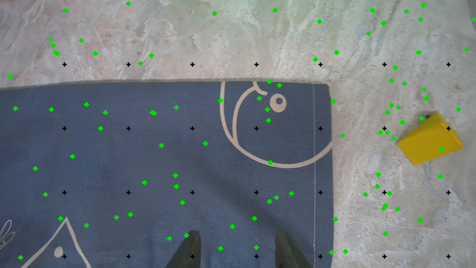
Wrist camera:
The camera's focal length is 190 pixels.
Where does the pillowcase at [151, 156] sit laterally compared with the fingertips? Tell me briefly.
Around 0.110 meters left.
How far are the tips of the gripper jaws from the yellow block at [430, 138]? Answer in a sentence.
It's 0.225 meters.
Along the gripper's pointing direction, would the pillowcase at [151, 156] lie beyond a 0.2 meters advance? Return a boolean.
false
